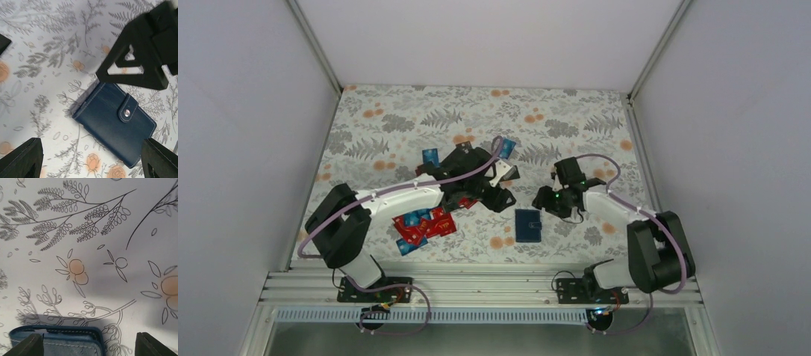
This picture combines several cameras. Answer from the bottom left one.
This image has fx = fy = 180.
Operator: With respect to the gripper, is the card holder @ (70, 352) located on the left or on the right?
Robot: left
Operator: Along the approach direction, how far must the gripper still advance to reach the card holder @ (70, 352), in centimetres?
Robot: roughly 1.7cm
